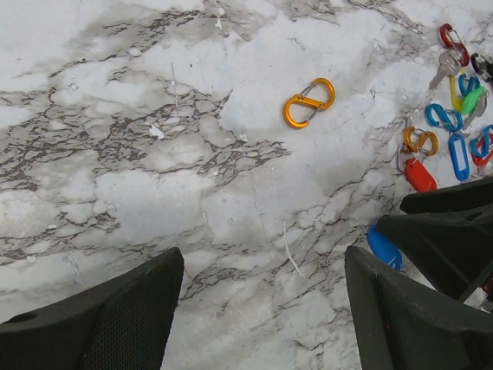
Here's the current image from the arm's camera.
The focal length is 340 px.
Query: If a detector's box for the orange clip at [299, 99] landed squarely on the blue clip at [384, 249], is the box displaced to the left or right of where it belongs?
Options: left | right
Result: right
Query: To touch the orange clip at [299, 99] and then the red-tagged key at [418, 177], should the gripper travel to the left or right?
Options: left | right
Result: right
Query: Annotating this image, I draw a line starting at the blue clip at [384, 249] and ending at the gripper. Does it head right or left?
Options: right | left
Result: left
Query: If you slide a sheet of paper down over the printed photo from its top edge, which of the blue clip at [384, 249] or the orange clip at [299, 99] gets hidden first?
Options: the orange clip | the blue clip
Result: the orange clip
